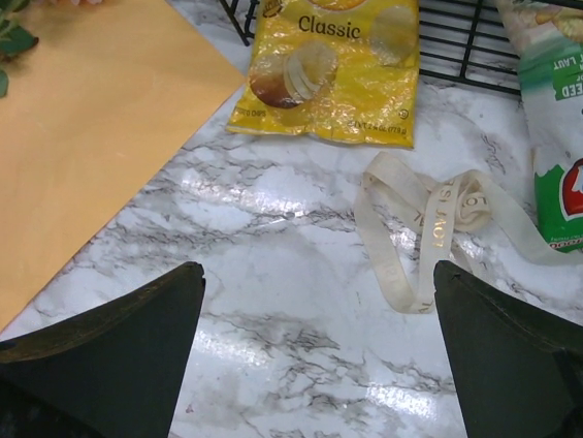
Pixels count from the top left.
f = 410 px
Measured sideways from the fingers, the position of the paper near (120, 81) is 8.3 inches left.
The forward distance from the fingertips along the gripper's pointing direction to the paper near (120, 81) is 11.6 inches.
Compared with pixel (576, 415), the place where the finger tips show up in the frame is higher.
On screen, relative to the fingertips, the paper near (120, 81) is higher.
